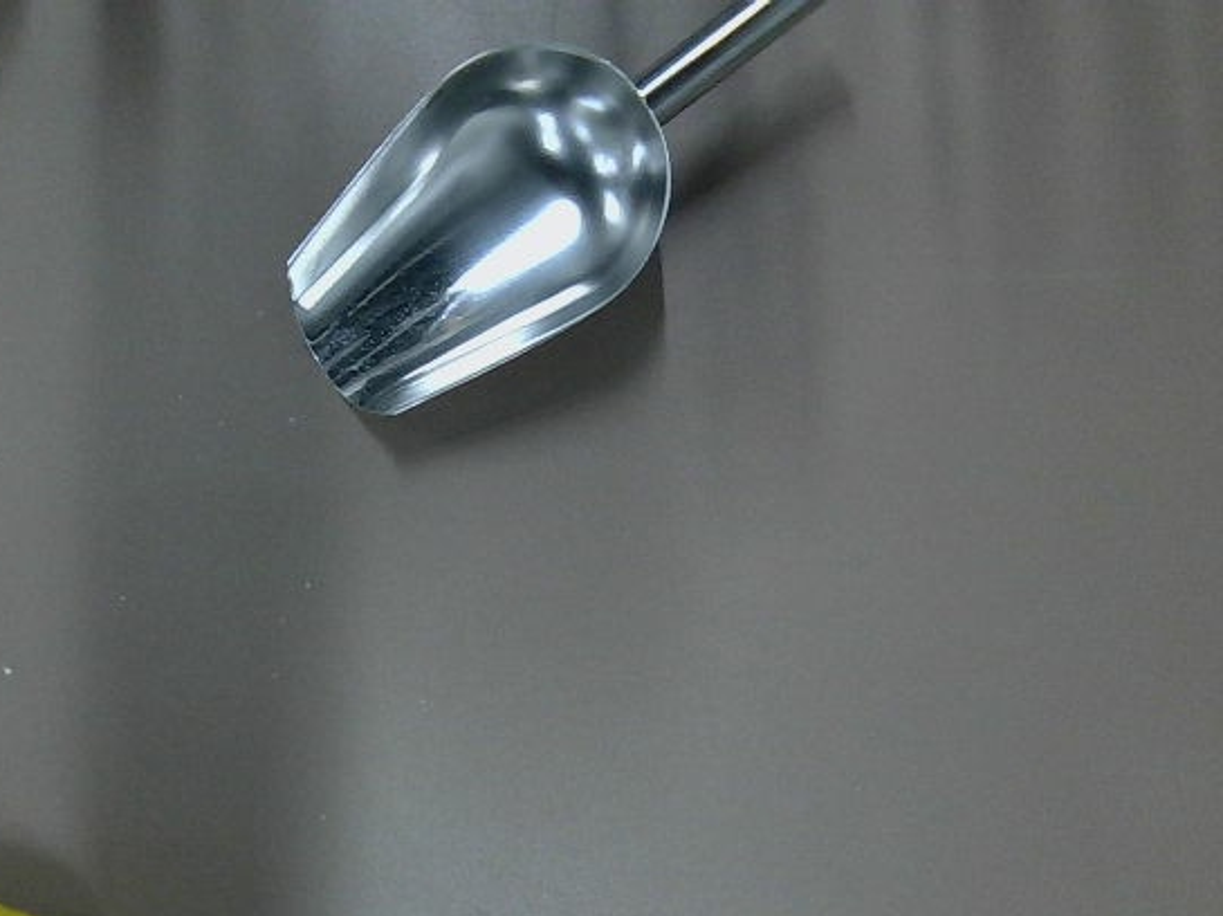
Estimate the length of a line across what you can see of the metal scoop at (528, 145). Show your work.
Actual size ~ 9.4 cm
Endpoints: (454, 71), (648, 264)
Size in the image = sqrt((648 - 454)**2 + (264 - 71)**2) = 274 px
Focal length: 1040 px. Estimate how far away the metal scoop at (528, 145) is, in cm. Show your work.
Distance = focal length * actual size / size in the image = 1040 * 9.4 / 274 = 35.7 cm
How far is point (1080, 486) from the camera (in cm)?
38.5
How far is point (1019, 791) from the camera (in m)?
0.38
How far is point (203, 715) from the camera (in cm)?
38.9
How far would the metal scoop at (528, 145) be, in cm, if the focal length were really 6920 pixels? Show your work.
Distance = focal length * actual size / size in the image = 6920 * 9.4 / 274 = 237.4 cm
